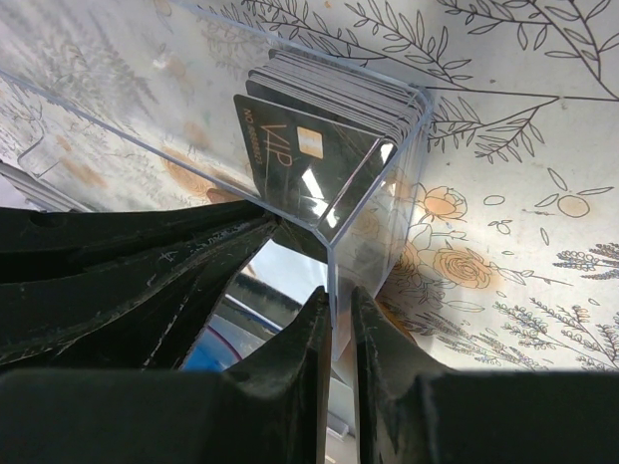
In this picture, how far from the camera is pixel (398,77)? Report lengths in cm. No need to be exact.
I'd estimate 13 centimetres.

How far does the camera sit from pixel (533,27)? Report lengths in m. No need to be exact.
I'd say 0.10 metres.

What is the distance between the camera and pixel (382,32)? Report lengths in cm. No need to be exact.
About 12 centimetres from the camera.

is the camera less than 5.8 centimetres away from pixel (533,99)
no

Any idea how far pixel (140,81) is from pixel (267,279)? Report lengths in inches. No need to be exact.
7 inches or so.

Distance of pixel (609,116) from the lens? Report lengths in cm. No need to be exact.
10 centimetres from the camera.

